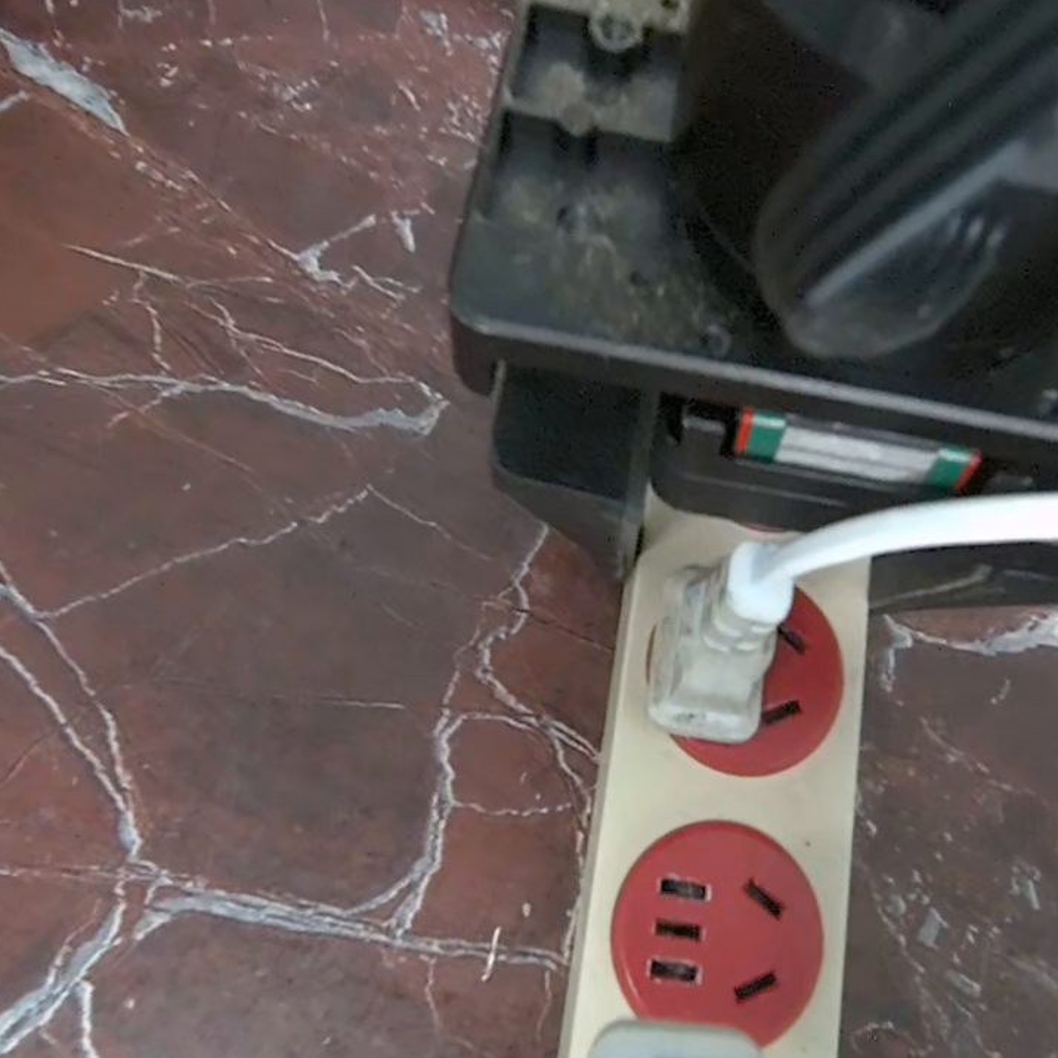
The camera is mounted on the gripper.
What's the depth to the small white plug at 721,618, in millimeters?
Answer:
Somewhere near 155 mm.
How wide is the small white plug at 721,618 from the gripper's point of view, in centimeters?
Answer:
Something like 2.0 cm.
